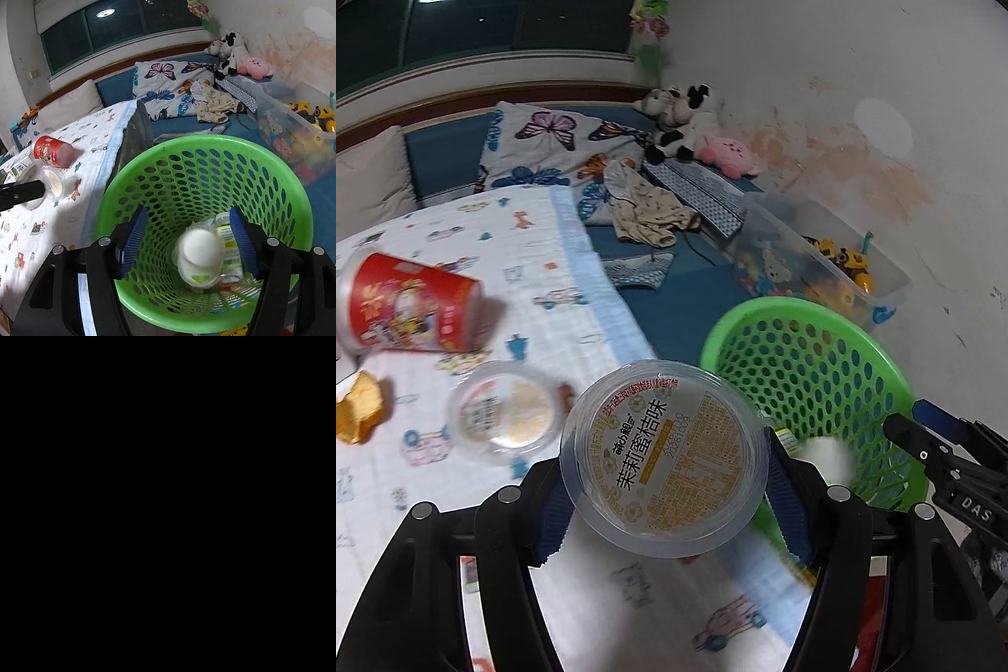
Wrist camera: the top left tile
1. How far away does point (98, 64) sit from the point where this was shot in m? No need to be exact. Leave out the unit.
1.58
2. Does the green basket at (214, 153) or point (274, 37) sit farther from the camera?
point (274, 37)
3. What's the camera's distance to point (322, 181) in m? No need to be exact. Leave out the unit.
0.42
4. Camera distance of point (150, 130) in m? No need to be exact. Leave out the unit.
0.66
5. Work out how far point (57, 92) is from the camera's viewpoint. [m] No need to be exact. Leave out the unit.
1.35
6. i need the depth for point (160, 146)
[m] No need to be exact. Leave out the unit.
0.27
7. please estimate depth for point (183, 199)
[m] No need to be exact. Leave out the unit.
0.35
